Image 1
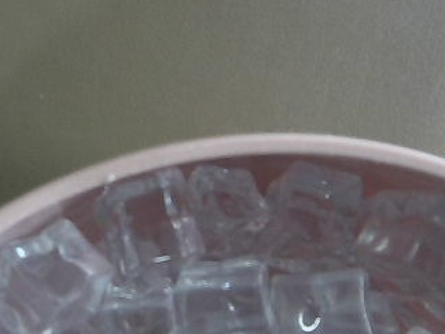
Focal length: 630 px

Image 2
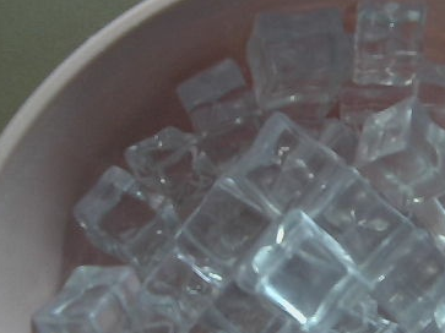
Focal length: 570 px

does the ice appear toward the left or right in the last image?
left

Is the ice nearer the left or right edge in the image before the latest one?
left

